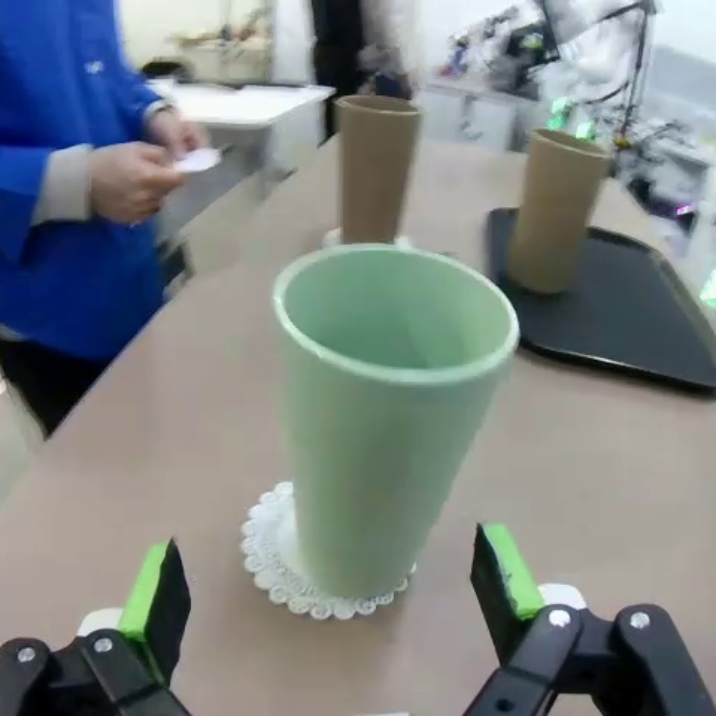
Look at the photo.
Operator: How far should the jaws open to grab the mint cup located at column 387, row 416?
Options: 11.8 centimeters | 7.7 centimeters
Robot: 7.7 centimeters
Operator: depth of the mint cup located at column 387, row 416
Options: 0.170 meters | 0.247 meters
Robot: 0.170 meters
